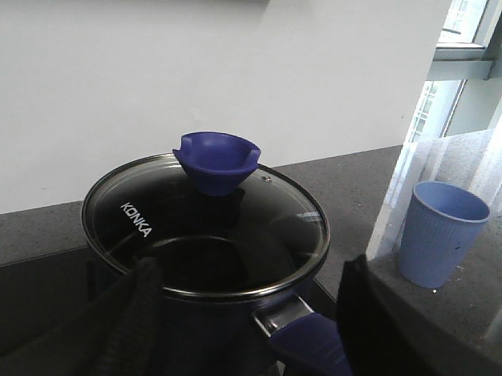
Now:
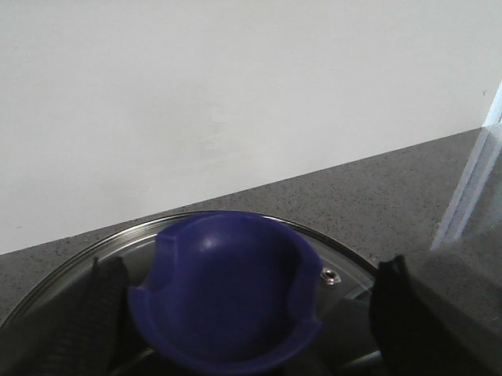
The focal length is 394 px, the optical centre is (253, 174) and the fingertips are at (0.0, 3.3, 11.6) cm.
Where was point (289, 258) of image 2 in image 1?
[245, 149]
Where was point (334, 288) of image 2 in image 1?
[268, 183]
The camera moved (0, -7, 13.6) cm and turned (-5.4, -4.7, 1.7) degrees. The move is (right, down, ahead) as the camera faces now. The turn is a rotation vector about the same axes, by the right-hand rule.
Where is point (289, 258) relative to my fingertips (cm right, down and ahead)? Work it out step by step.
Match in image 1: (245, 149)
Lens distortion: small
Without the rotation = (245, 149) rotated by (5.4, 4.7, -1.7) degrees = (276, 111)
Shift in y = 111 − 258 = -147 px
Pixels from centre = 111 − 174 = -63 px
Depth = (focal length × move down − pixels from centre × move ahead) / shift = (394 × (-7) − (-63) × 13.6) / (-147) = (-2758 − (-856.8)) / (-147) = -1901.2 / (-147) = 12.9 cm
Right of the camera = (x − centre x) × depth / focal length = (289 − 253) × 12.9 / 394 = 1.2 cm
Down from the camera = (y − centre y) × depth / focal length = (258 − 174) × 12.9 / 394 = 2.8 cm
From the fingertips = (right, down, depth) − fingertips = (1.2, 2.8, 12.9) − (0.0, 3.3, 11.6) = (1.2, -0.5, 1.3) cm
Between the fingers? maybe
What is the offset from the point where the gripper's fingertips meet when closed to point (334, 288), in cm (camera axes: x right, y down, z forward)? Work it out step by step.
Match in image 1: (268, 183)
Lens distortion: small
Without the rotation = (268, 183) rotated by (5.4, 4.7, -1.7) degrees = (300, 145)
Shift in y = 145 − 288 = -143 px
Pixels from centre = 145 − 174 = -29 px
Depth = (focal length × move down − pixels from centre × move ahead) / shift = (394 × (-7) − (-29) × 13.6) / (-143) = (-2758 − (-394.4)) / (-143) = -2363.6 / (-143) = 16.5 cm
Right of the camera = (x − centre x) × depth / focal length = (334 − 253) × 16.5 / 394 = 3.4 cm
Down from the camera = (y − centre y) × depth / focal length = (288 − 174) × 16.5 / 394 = 4.8 cm
From the fingertips = (right, down, depth) − fingertips = (3.4, 4.8, 16.5) − (0.0, 3.3, 11.6) = (3.4, 1.5, 4.9) cm
Between the fingers? no
